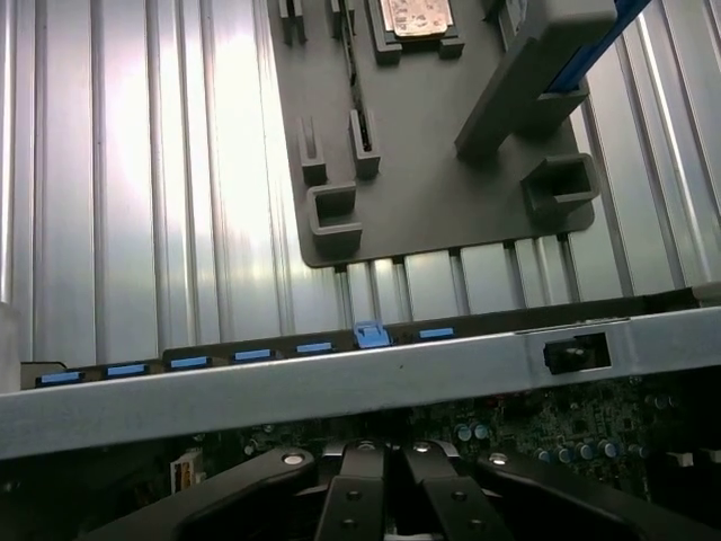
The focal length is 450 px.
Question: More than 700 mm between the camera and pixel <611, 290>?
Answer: Nope

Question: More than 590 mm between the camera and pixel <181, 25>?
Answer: Nope

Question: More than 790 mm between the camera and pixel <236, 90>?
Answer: Nope

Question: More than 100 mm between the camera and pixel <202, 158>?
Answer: Yep

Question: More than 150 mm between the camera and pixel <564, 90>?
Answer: Yep

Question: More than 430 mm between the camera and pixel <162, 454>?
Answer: Nope

